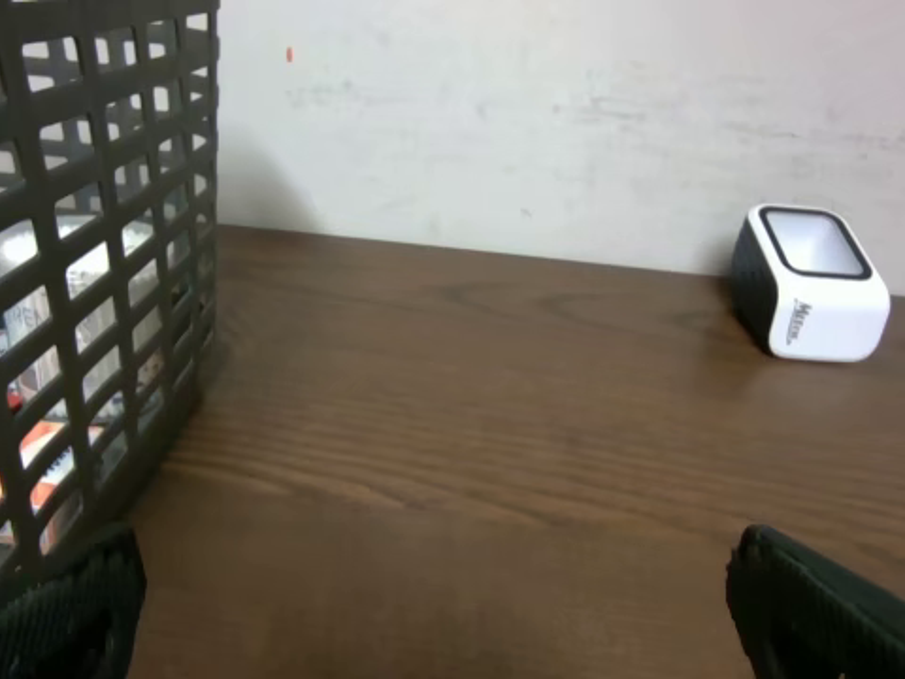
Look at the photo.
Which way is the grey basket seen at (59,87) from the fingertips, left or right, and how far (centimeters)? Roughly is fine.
11 cm left, more or less.

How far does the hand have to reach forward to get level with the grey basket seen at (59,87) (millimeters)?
128 mm ahead.

